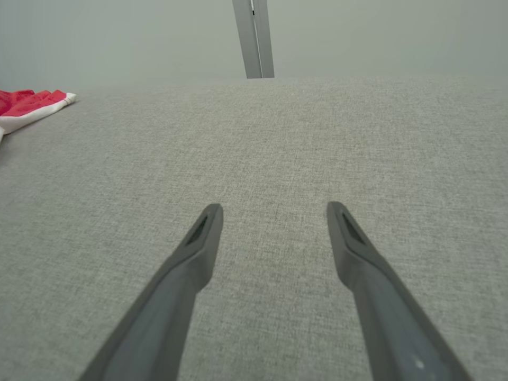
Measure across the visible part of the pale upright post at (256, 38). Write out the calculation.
Physical span ≈ 7.1 cm
Opposite edges: (239, 40), (270, 37)
Span in pixels = √((270 - 239)² + (40 - 37)²) = 31 px
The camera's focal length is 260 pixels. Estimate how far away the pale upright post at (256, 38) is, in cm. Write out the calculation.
Distance = focal length × physical span / span in pixels = 260 × 7.1 / 31 = 59.5 cm
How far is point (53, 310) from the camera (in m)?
0.13
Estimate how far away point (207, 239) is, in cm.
8.6
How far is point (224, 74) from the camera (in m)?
0.66
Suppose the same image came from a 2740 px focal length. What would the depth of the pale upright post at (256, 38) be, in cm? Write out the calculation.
Distance = focal length × physical span / span in pixels = 2740 × 7.1 / 31 = 627.5 cm
